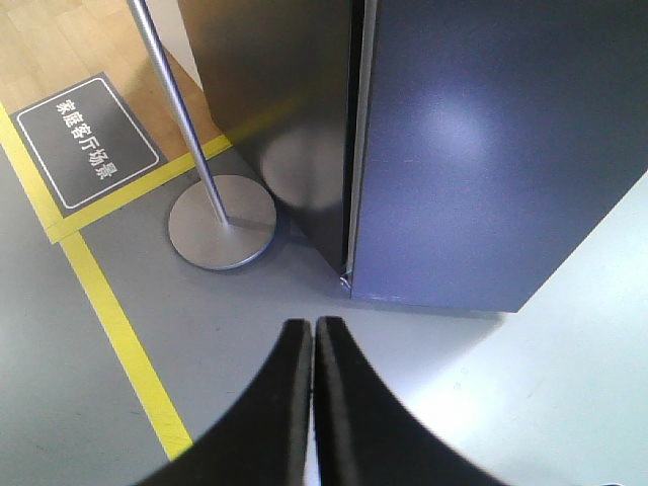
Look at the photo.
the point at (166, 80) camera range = 779 millimeters.
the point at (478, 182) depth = 684 millimeters.
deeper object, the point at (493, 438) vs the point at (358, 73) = The point at (493, 438).
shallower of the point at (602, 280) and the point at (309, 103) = The point at (309, 103).
